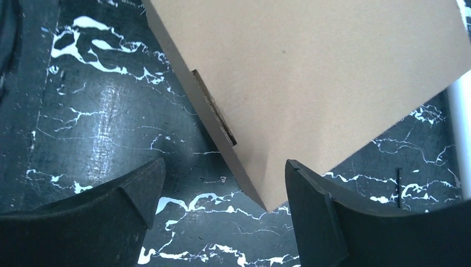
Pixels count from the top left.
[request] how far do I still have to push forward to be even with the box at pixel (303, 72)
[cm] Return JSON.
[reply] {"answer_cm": 7}
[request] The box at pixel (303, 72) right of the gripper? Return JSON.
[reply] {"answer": true}
